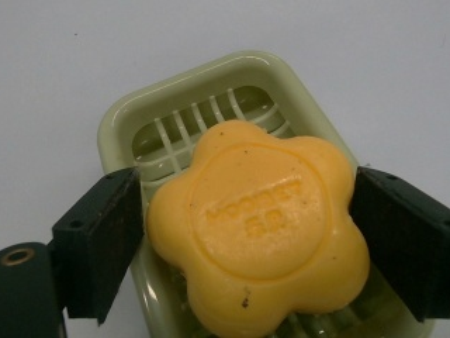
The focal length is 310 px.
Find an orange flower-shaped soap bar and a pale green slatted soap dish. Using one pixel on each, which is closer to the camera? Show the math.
Orange flower-shaped soap bar: at (251, 226), depth: about 7.1 cm
Pale green slatted soap dish: at (245, 88), depth: about 13.8 cm
Depths: 7.1 < 13.8
Answer: orange flower-shaped soap bar
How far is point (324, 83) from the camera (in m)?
0.159
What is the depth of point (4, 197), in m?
0.151
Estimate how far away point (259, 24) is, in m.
0.180
